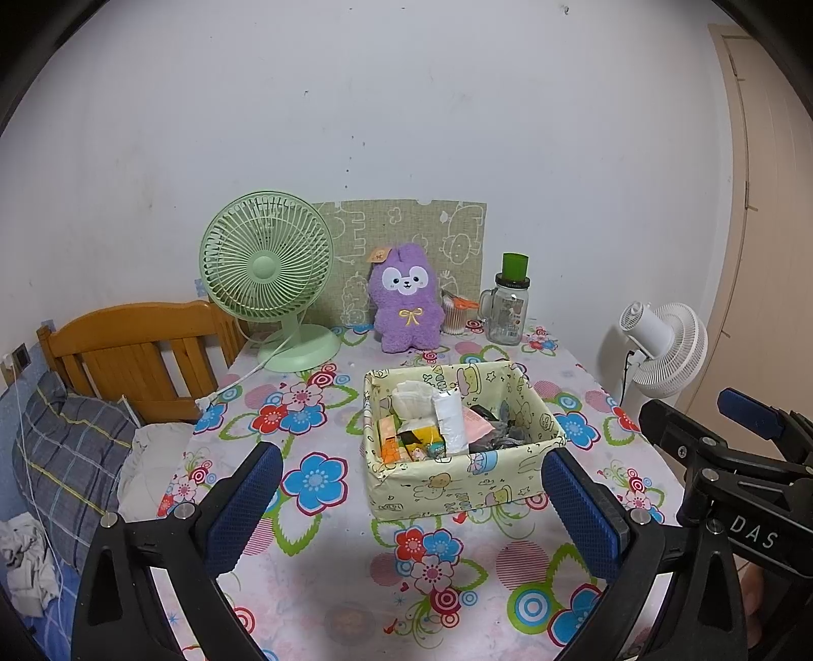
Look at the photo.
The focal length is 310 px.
The purple plush toy located at (402,283) is roughly 120 millimeters across.
Between the purple plush toy located at (402,283) and the green desk fan located at (267,251), the nearer to the camera turns out to be the green desk fan.
